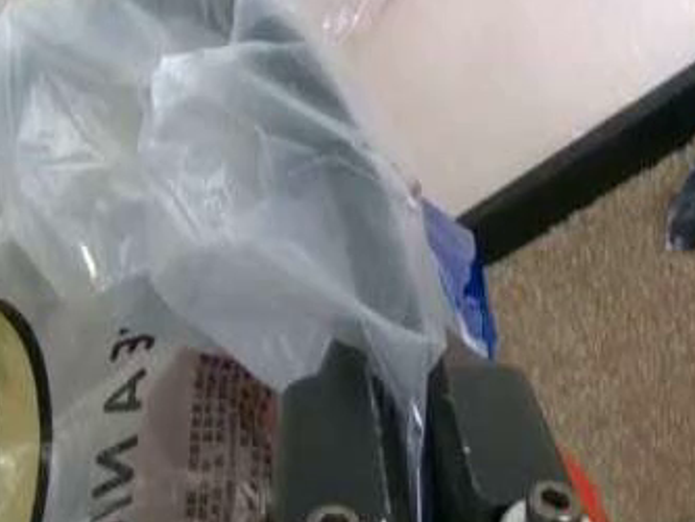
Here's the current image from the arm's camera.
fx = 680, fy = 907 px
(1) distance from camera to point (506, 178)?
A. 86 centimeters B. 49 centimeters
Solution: B.
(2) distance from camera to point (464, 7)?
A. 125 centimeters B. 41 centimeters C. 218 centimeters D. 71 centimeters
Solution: B.
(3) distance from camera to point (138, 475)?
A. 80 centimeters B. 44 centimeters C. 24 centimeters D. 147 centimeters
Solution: C.
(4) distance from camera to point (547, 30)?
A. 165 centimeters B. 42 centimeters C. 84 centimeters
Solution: B.
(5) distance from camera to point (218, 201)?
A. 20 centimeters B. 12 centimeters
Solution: B.
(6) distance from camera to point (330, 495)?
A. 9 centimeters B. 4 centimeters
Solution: A.
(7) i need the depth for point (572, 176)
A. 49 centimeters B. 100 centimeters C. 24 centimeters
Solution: A.
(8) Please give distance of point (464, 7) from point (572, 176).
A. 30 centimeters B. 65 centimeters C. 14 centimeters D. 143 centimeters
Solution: C.
